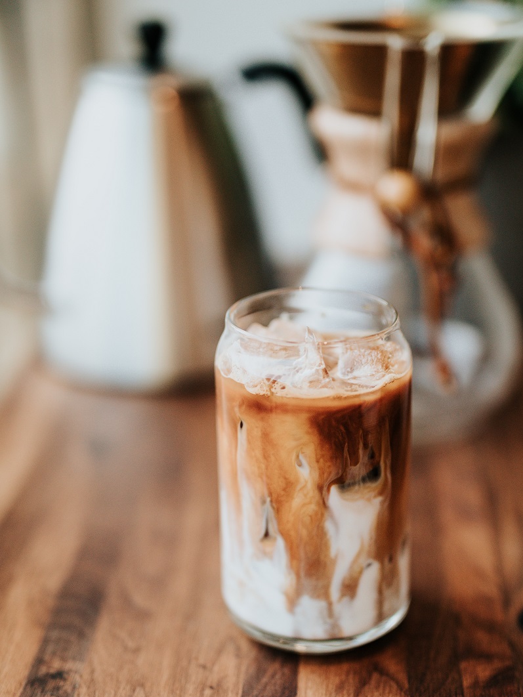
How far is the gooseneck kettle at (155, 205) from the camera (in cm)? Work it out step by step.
Opposite edges: (162, 23), (125, 391)
Actual size ≈ 34.6 cm
Size in pixels = √((162 − 125)² + (391 − 23)²) = 370 px
Focal length ≈ 780 px
Distance from the camera = focal length × actual size / size in pixels = 780 × 34.6 / 370 = 72.9 cm
